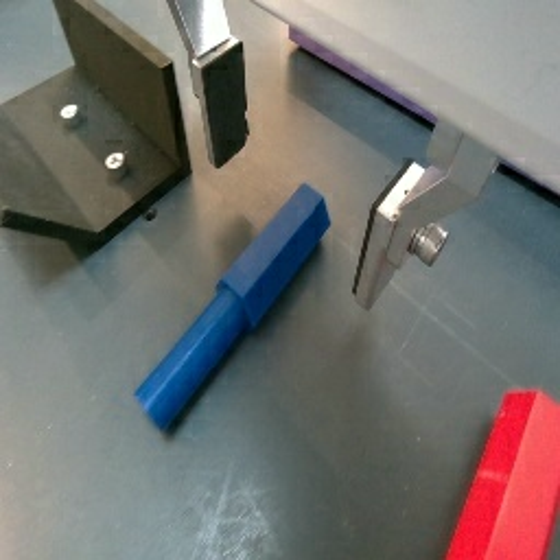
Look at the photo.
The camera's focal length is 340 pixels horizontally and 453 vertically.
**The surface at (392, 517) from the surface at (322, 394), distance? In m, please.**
0.039 m.

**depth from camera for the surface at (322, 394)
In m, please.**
0.133 m.

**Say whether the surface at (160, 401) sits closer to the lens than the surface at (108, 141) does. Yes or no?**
Yes.

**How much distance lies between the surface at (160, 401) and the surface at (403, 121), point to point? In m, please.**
0.188 m.

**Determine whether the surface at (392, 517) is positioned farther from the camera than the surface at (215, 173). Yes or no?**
No.

